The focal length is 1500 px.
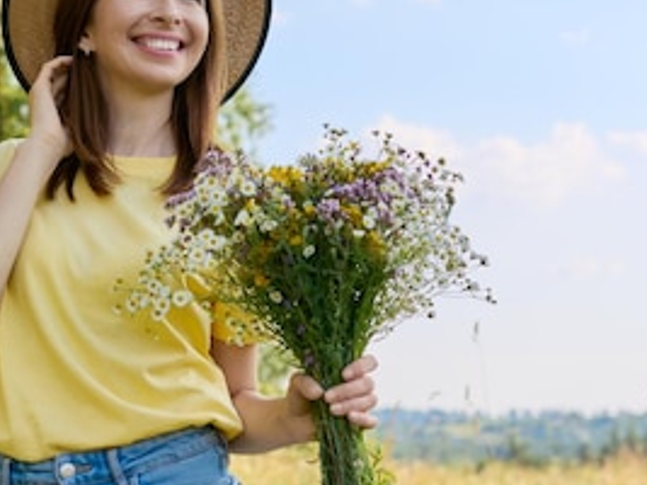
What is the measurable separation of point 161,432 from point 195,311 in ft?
0.79

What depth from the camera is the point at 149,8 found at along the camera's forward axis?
2892 mm

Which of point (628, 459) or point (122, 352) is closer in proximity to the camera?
point (122, 352)

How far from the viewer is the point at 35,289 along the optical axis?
8.72 ft

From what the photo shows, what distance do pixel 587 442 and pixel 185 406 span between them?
40.0ft

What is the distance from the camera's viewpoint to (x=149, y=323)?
2.66m

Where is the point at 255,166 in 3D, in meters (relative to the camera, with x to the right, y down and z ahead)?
(-0.12, -0.14, 2.73)

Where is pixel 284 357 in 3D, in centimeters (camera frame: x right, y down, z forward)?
(-7, 22, 283)

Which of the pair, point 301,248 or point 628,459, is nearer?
point 301,248

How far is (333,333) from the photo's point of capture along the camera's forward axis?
266 cm

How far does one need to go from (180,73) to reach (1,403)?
2.41ft

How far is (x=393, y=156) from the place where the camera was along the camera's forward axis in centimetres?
276

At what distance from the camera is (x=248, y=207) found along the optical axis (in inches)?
102

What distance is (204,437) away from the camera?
8.64 ft

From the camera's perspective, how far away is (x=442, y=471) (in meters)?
11.9

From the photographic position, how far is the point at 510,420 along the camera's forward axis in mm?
7558

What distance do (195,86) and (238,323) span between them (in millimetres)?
562

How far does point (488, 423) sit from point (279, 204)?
375cm

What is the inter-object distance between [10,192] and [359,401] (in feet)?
2.36

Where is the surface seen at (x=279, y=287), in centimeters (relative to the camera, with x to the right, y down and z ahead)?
(-8, 8, 266)

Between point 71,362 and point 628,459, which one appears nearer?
point 71,362
